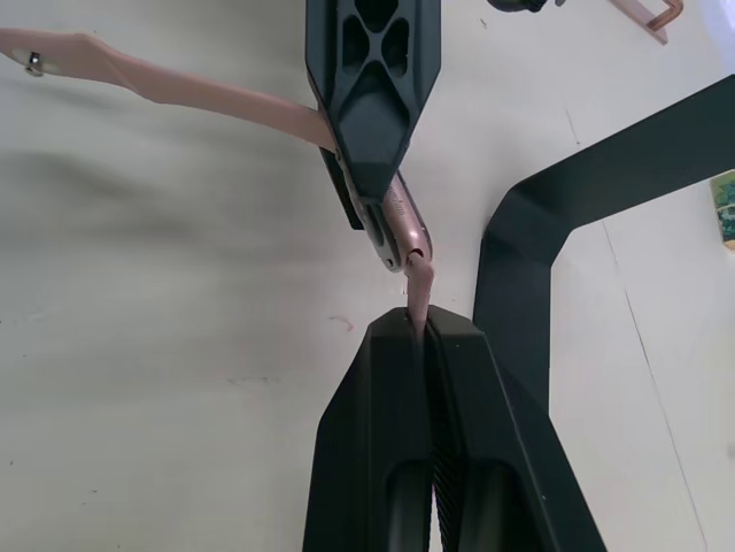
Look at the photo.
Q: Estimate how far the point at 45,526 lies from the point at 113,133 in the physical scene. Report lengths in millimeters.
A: About 117 millimeters.
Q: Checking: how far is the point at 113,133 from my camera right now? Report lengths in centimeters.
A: About 14.9 centimeters.
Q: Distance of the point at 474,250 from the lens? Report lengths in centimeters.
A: About 23.4 centimeters.
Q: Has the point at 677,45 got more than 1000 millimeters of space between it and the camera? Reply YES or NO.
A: NO.
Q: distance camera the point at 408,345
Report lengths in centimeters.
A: About 7.5 centimeters.
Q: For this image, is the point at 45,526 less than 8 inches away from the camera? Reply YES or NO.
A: YES.
